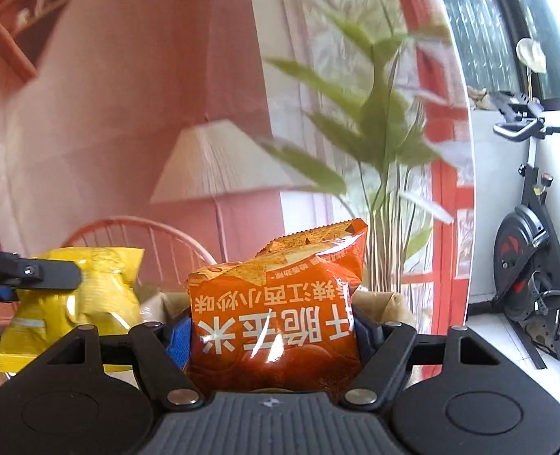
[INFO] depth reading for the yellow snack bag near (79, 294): 0.164 metres.
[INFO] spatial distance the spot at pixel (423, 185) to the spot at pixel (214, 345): 0.501 metres.
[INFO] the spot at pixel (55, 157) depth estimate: 0.453 metres.
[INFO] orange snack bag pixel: (278, 310)
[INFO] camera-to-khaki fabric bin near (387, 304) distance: 0.278 metres.
